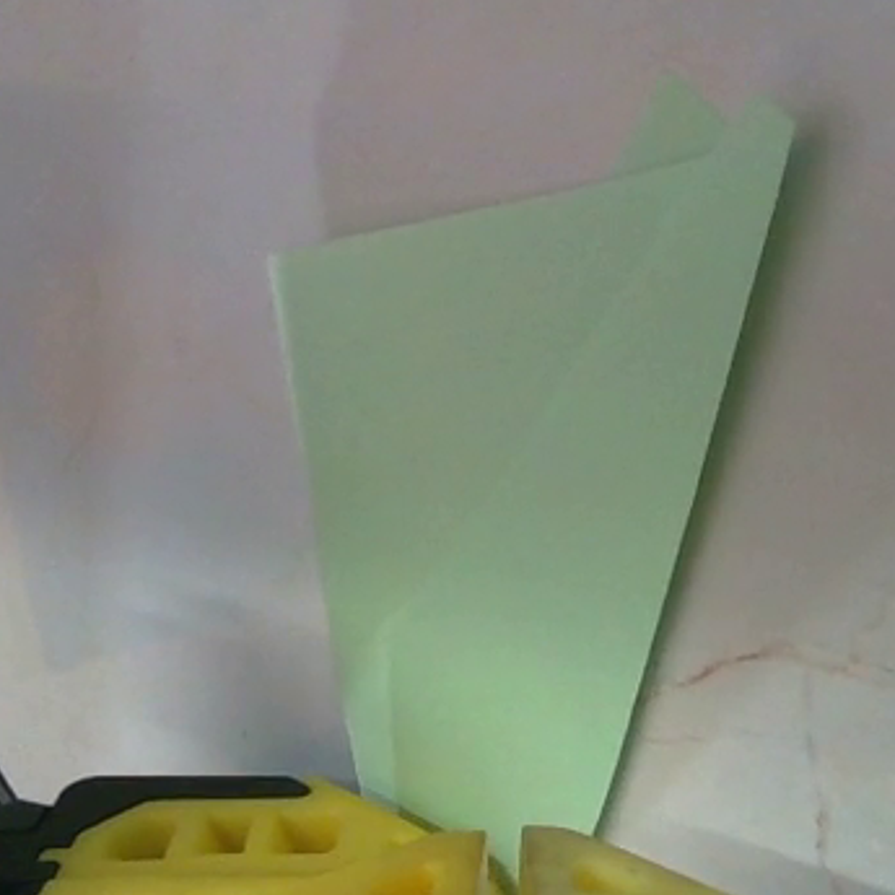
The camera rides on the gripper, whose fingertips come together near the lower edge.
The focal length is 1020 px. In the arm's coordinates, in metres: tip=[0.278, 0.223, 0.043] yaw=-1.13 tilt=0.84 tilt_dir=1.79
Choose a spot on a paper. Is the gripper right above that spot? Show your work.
Paper: pixel (496, 465)
Spot straight below the gripper: (717, 757)
Error right in the picture ~ -0.036 m
Error up in the picture ~ 0.027 m
Picture right, in the arm's axes = (cos(yaw), sin(yaw)) = (cos(-1.13), sin(-1.13)) = (0.427, -0.904)
Picture up, in the arm's axes = (-sin(yaw), cos(yaw)) = (0.904, 0.427)
Move = error right * picture right + error up * picture up = -0.036 * (0.427, -0.904) + 0.027 * (0.904, 0.427) = (0.009, 0.044) m
New position = tip + move = (0.278, 0.223) + (0.009, 0.044) = (0.287, 0.267) m
Length of the move = sqrt(0.009**2 + 0.044**2) = 0.045 m
Lined up (within 0.02 m)? 0.045 >= 0.02, so no
